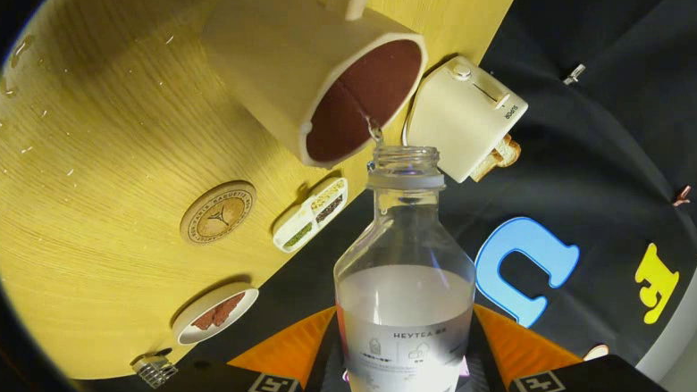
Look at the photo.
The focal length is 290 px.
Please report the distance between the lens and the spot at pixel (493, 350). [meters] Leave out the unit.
0.09

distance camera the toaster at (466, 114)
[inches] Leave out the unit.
16

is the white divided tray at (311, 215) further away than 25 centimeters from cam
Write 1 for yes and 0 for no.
1

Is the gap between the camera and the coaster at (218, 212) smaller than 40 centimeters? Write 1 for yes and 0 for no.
1

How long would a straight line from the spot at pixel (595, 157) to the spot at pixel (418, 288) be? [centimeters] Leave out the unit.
107

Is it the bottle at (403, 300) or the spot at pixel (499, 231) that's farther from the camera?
spot at pixel (499, 231)

